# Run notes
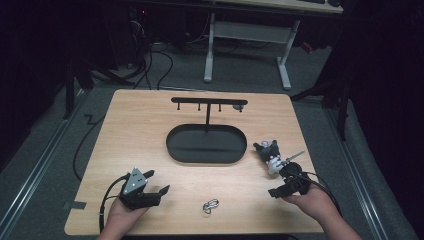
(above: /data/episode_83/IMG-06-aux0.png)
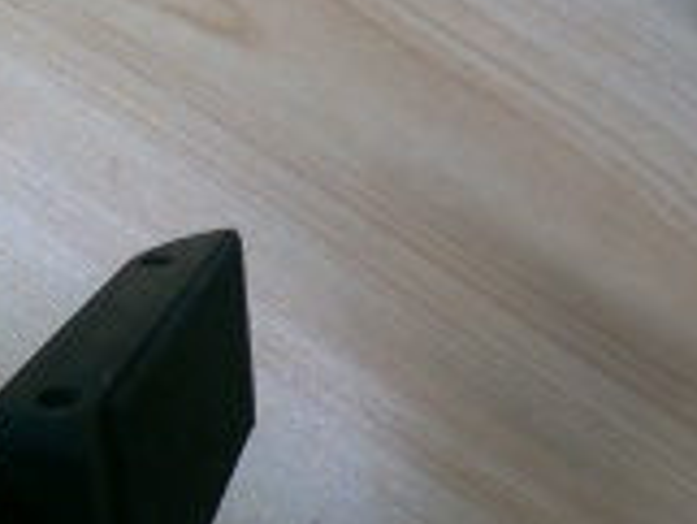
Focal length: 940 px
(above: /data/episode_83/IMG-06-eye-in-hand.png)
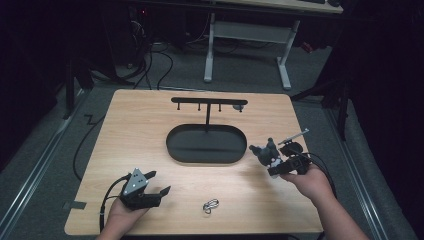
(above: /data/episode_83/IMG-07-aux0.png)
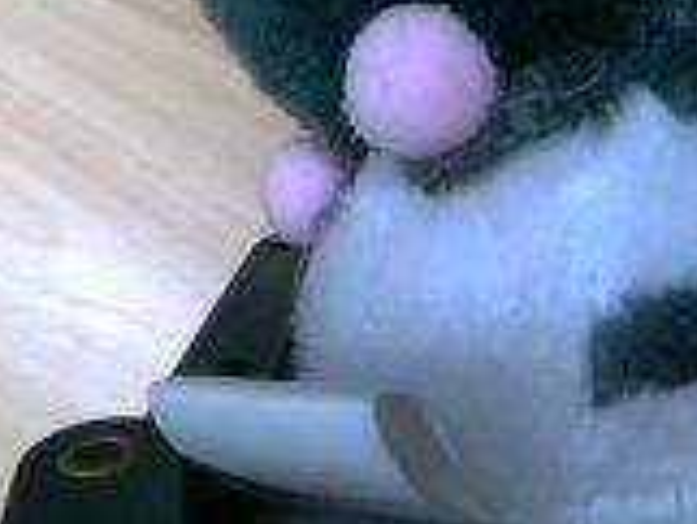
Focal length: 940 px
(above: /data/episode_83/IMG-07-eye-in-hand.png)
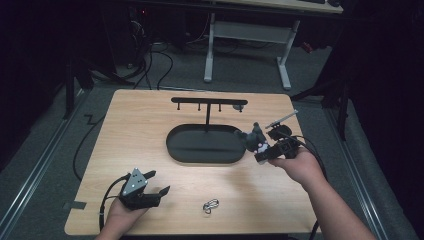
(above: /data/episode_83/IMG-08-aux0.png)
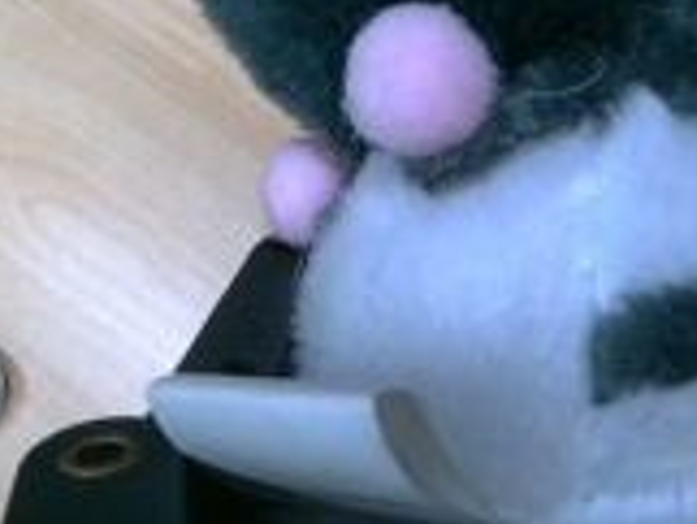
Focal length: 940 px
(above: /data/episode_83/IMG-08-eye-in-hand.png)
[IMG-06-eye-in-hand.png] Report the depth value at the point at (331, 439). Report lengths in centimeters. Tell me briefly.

Approximately 14.5 cm.

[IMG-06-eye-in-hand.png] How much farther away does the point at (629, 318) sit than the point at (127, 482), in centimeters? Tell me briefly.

Close to 6.4 cm.

